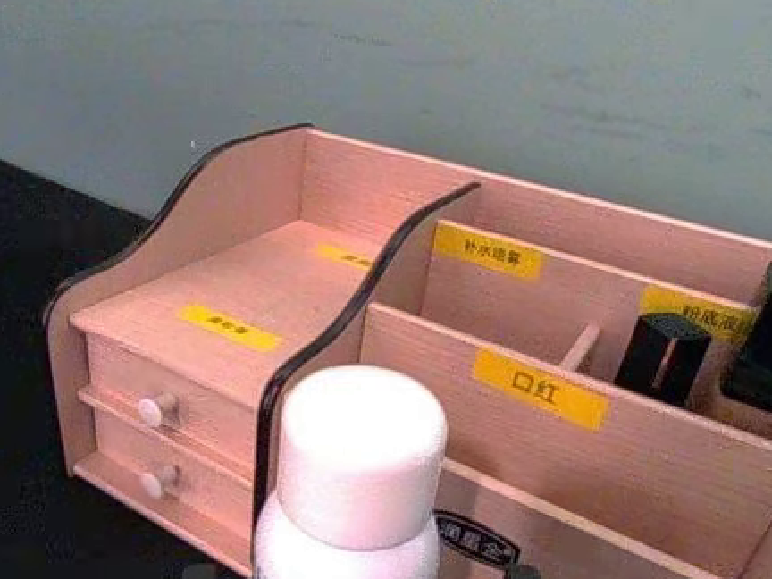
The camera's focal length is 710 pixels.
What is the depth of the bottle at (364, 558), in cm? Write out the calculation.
Physical size ≈ 4.1 cm
Endpoints: (254, 552), (438, 563)
Size in the image = sqrt((438 - 254)^2 + (563 - 552)^2) = 184 px
Distance from the camera = focal length * physical size / size in the image = 710 * 4.1 / 184 = 15.8 cm
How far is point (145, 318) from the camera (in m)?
0.300
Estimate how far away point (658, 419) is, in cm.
23.5
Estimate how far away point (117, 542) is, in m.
0.300
